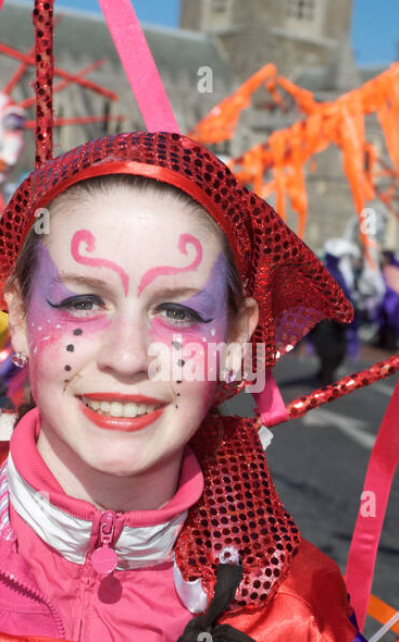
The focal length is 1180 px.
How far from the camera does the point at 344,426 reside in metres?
12.1

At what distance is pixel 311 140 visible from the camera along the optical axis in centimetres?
834

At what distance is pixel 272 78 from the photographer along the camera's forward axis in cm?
892

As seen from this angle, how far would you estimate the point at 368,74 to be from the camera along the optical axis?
2484 inches

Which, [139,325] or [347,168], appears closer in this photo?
[139,325]

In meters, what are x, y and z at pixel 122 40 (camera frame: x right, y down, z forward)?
(-0.11, -0.40, 1.74)

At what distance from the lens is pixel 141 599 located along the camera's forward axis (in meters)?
1.42

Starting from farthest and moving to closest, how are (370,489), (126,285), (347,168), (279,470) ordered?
(279,470) → (347,168) → (370,489) → (126,285)

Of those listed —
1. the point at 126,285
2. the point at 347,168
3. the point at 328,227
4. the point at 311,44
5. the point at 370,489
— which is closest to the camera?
the point at 126,285

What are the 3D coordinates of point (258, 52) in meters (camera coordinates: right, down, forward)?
(3.23, -14.66, 66.17)

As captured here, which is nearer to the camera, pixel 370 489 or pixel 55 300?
pixel 55 300

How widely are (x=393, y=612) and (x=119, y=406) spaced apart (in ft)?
2.30

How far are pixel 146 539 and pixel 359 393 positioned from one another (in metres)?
14.4

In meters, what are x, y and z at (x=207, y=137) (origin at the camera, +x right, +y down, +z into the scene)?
(0.06, -1.46, 9.60)

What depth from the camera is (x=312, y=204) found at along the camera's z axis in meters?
50.3

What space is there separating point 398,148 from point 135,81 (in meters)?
6.20

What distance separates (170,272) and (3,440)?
1.38 feet

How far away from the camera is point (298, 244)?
150 cm

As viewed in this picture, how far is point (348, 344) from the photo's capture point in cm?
1533

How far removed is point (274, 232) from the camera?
58.0 inches

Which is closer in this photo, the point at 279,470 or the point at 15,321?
the point at 15,321

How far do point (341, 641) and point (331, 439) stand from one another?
9.81 metres

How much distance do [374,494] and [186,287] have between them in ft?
1.65
